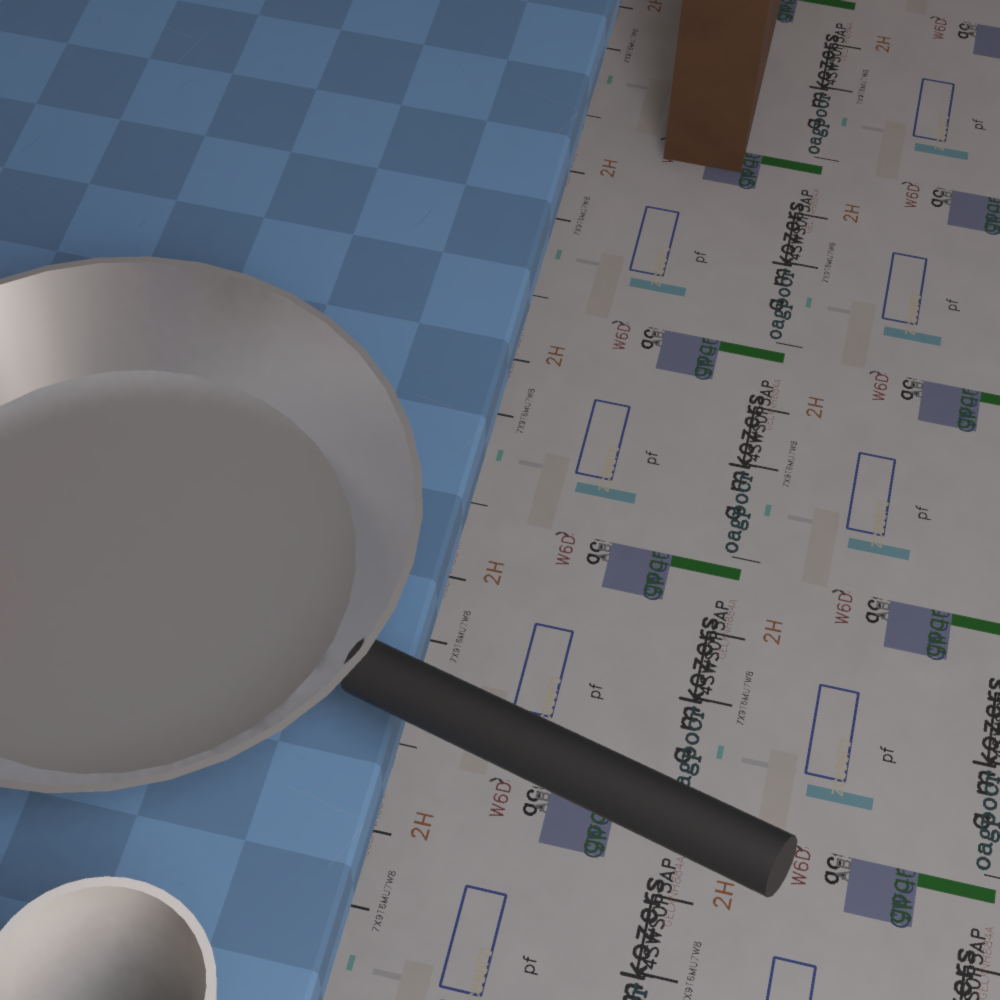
(1) How far back is the spot at pixel (673, 403) relative to the spot at pixel (343, 871), as seen by the camera? I need it in cm.
Solution: How much farther the spot at pixel (673, 403) is than the spot at pixel (343, 871) from the camera: 116.9 centimetres.
(2) Range to the spot at pixel (157, 734)? I need it in cm.
Solution: The spot at pixel (157, 734) sits 73.2 centimetres from the camera.
(3) Estimate depth: the spot at pixel (442, 941). I need it in cm.
Solution: The estimated depth of the spot at pixel (442, 941) from the camera is 157.7 centimetres.
(4) Is the spot at pixel (232, 515) in excess of 200 centimetres from the lens? (Y/N)
Solution: N
(5) What's the camera depth reading for the spot at pixel (836, 747)? I need it in cm.
Solution: The range from the camera to the spot at pixel (836, 747) is 167.8 centimetres.
(6) please estimate depth for the spot at pixel (274, 429)
I need it in cm.
Solution: The camera is separated from the spot at pixel (274, 429) by 80.9 centimetres.
(7) How far off is the spot at pixel (836, 747) from the spot at pixel (673, 403)? I need it in cm.
Solution: Measured point to point, the spot at pixel (673, 403) and the spot at pixel (836, 747) are 38.2 centimetres apart.
